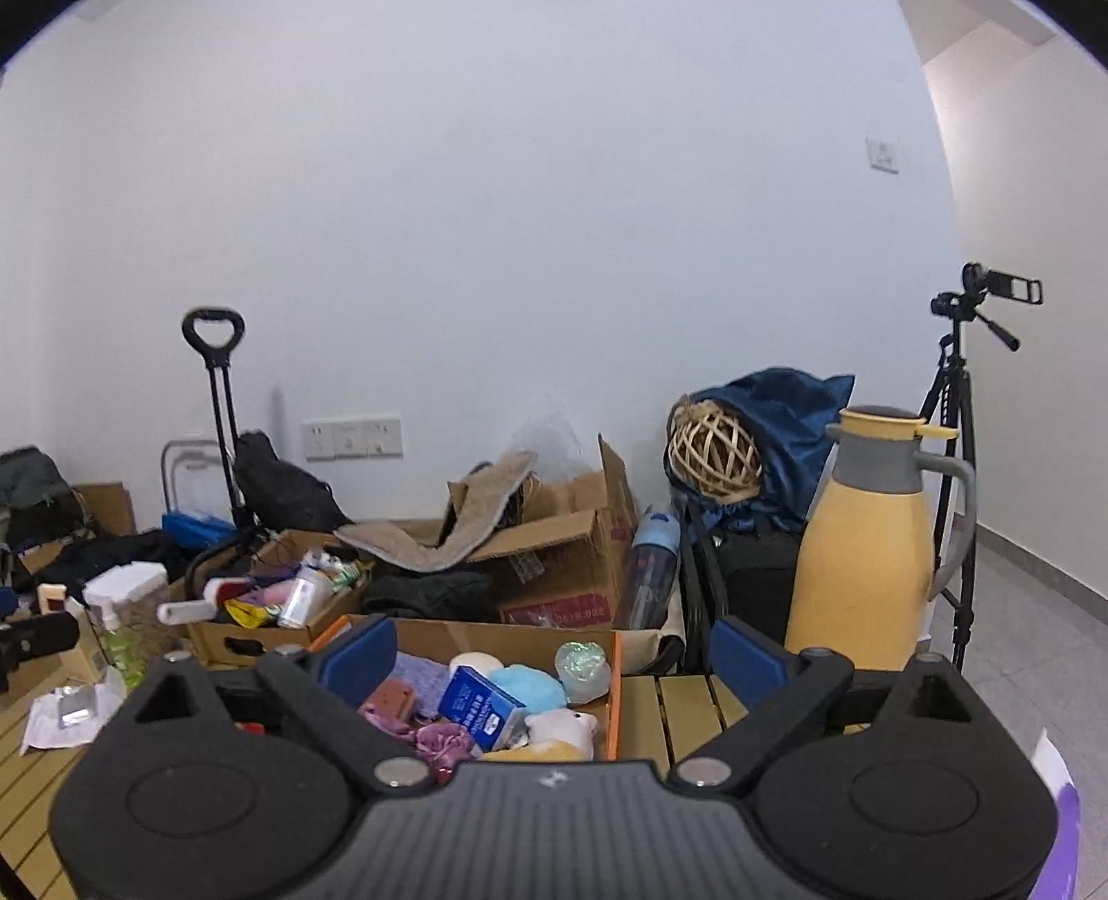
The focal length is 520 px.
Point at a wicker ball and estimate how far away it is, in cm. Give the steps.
Position in the image: (713, 454)
Edge pixels: (691, 486), (737, 418)
Span in the image = sqrt((737 - 691)**2 + (486 - 418)**2) = 82 px
Actual span ~ 15.1 cm
Distance from the camera = focal length * actual span / span in the image = 520 * 15.1 / 82 = 95.8 cm
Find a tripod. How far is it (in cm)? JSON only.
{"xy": [952, 388], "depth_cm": 71.0}
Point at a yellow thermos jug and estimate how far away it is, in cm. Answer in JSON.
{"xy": [863, 588], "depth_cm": 36.6}
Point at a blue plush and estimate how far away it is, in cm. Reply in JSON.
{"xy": [540, 691], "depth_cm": 47.5}
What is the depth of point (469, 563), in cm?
66.6
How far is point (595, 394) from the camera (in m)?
1.041
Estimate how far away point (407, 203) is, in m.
0.949
